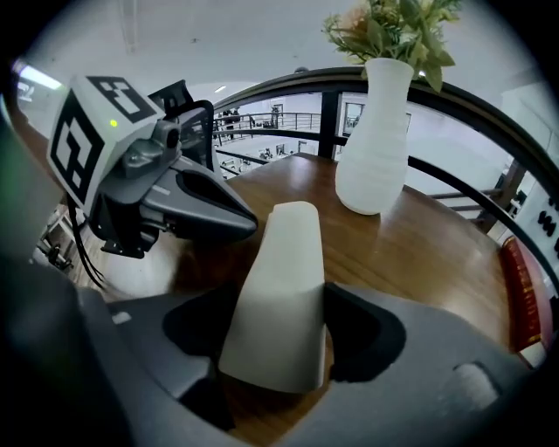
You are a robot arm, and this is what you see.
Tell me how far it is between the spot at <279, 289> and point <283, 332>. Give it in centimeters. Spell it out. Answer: three centimetres
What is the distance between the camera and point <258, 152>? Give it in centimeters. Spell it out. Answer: three hundred sixty-five centimetres
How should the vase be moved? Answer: Grip its body gently and keep it upright.
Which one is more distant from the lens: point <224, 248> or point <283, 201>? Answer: point <283, 201>
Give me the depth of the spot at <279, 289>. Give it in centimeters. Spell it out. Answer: nine centimetres
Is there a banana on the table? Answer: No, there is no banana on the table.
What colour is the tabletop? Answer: The tabletop is brown.
